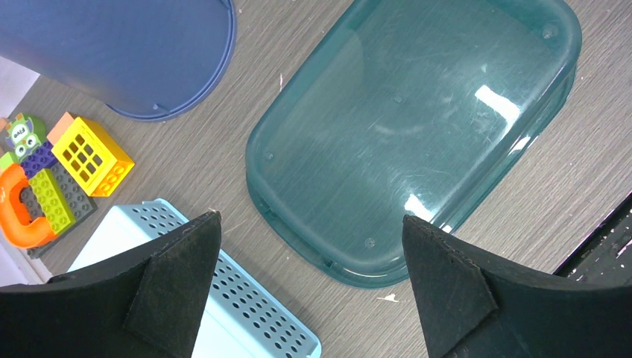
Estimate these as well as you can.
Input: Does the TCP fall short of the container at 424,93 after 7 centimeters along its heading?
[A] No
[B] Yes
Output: [B] Yes
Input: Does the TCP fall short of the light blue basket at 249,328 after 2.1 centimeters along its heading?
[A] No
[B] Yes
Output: [A] No
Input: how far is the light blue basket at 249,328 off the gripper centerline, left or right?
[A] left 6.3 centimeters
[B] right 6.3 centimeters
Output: [A] left 6.3 centimeters
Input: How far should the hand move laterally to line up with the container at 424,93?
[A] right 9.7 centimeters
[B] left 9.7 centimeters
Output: [A] right 9.7 centimeters
